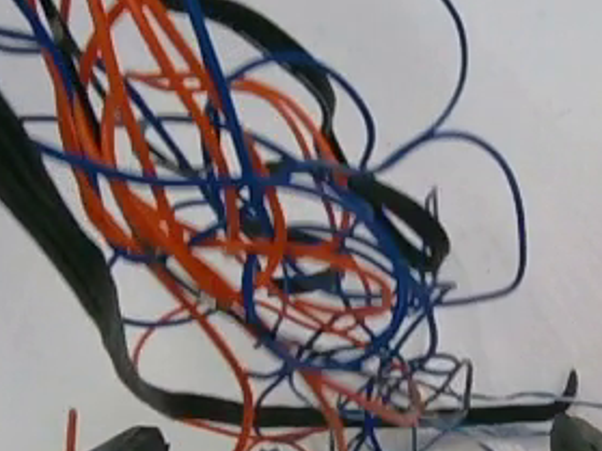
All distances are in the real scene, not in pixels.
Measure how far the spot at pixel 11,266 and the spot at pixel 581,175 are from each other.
about 26.4 cm
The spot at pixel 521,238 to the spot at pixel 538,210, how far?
about 1.5 cm
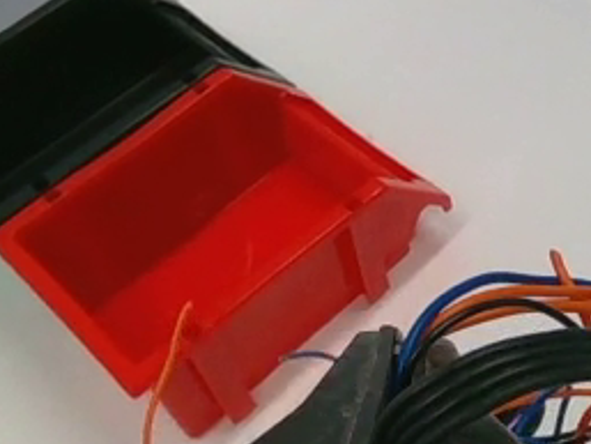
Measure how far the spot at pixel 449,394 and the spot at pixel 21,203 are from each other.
about 36.5 cm
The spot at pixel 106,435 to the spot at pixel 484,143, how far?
about 25.2 cm
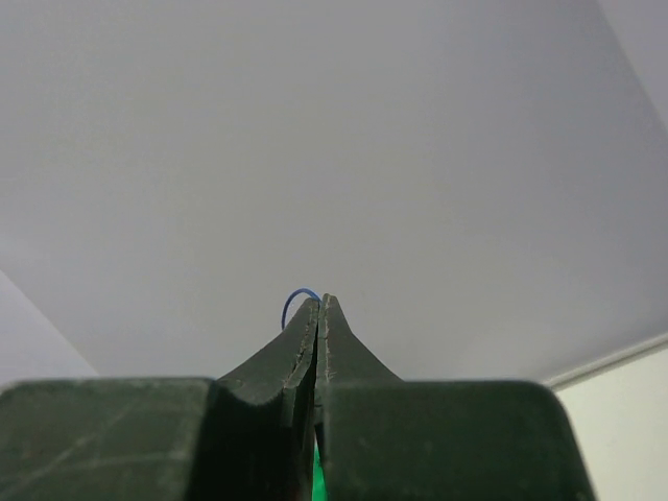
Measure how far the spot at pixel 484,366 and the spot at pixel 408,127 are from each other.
about 47.0 cm
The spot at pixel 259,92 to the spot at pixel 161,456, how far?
about 69.2 cm
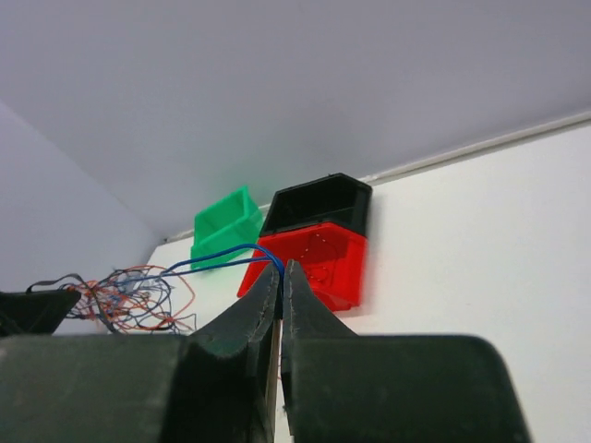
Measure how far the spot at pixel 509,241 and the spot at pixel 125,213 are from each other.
about 87.6 cm
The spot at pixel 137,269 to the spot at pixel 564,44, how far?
about 96.4 cm
